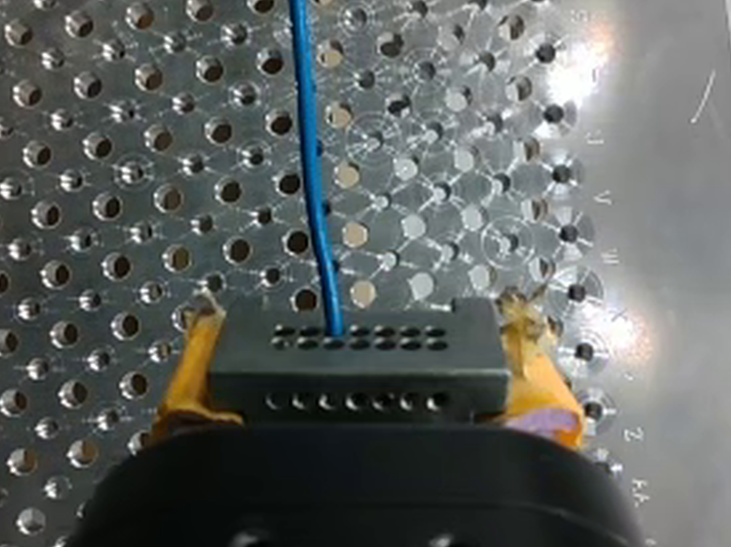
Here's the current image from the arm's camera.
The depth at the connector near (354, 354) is 110 millimeters.
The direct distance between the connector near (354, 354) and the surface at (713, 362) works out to 204 millimeters.
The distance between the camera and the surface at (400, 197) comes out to 269 millimeters.
